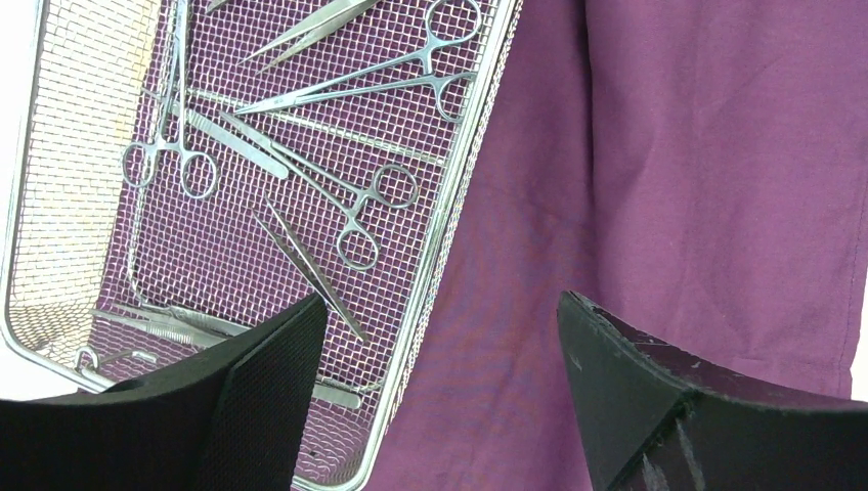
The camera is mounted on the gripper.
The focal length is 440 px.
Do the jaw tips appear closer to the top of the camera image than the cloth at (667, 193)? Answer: No.
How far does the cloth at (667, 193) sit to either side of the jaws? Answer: For the cloth at (667, 193): 11.2 cm right.
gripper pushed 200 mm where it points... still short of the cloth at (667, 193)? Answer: No.
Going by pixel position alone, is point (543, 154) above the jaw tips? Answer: Yes.
